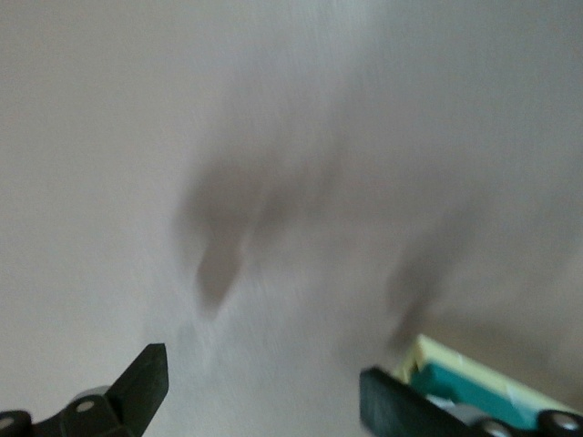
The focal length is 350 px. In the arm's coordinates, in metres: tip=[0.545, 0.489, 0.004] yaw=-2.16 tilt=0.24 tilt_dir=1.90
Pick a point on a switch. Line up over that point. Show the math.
Switch: at (465, 382)
Going straight down, the gripper lands at: (272, 342)
Offset right in the picture ≈ 0.081 m
Offset up in the picture ≈ 0.003 m
Picture right, in the arm's axes = (cos(yaw), sin(yaw)) = (cos(-2.16), sin(-2.16)) = (-0.556, -0.831)
Picture up, in the arm's axes = (-sin(yaw), cos(yaw)) = (0.831, -0.556)
Move = offset right × picture right + offset up × picture up = 0.081 × (-0.556, -0.831) + 0.003 × (0.831, -0.556) = (-0.043, -0.069) m
New position = tip + move = (0.545, 0.489) + (-0.043, -0.069) = (0.502, 0.420) m
Distance to move = √((-0.043)² + (-0.069)²) = 0.081 m
Lined up before the move (within 0.02 m)? 0.081 ≥ 0.02, so no
